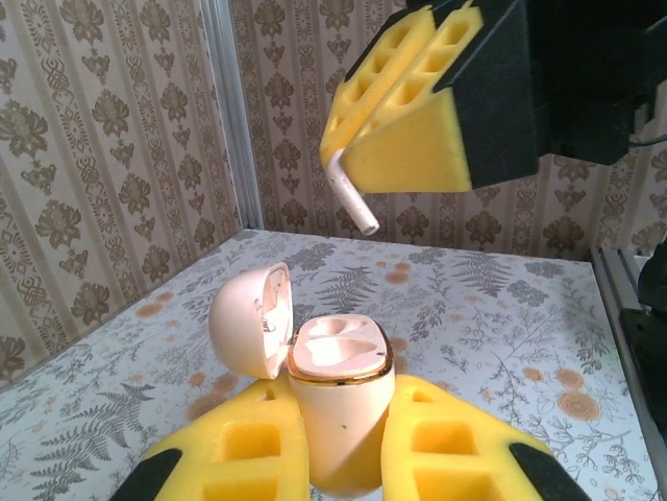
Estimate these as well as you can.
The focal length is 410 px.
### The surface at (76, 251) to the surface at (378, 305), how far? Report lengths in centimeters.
47.1 centimeters.

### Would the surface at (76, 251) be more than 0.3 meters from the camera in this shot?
Yes.

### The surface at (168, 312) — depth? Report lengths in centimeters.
64.7 centimeters.

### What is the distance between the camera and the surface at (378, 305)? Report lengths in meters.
0.620 meters.

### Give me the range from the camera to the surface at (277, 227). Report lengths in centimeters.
100.0 centimeters.

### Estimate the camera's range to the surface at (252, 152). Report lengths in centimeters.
93.7 centimeters.

